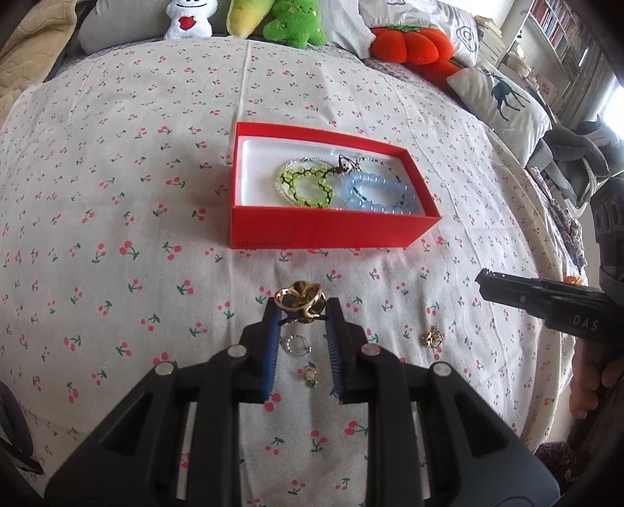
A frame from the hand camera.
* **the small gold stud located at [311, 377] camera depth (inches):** 5.9
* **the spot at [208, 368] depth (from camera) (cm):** 6.6
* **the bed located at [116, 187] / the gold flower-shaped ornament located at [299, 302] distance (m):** 0.196
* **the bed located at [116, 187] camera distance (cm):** 17.1
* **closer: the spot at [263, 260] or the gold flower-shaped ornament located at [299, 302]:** gold flower-shaped ornament located at [299, 302]
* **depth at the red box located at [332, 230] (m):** 0.182
